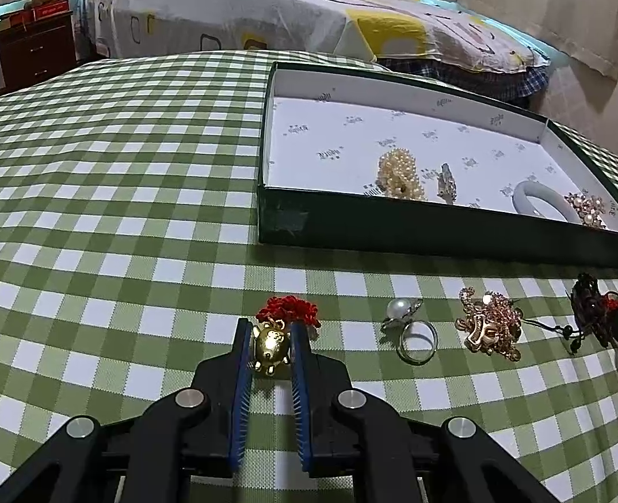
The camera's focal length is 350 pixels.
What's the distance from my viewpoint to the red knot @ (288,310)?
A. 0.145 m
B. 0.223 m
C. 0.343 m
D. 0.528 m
A
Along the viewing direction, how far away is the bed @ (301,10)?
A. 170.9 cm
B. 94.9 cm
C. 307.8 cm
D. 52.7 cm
D
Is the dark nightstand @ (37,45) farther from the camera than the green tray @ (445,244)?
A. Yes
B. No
A
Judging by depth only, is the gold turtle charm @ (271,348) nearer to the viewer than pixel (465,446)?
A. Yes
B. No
B
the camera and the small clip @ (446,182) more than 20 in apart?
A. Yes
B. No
B
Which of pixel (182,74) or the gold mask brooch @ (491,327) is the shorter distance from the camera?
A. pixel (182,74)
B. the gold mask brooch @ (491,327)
B
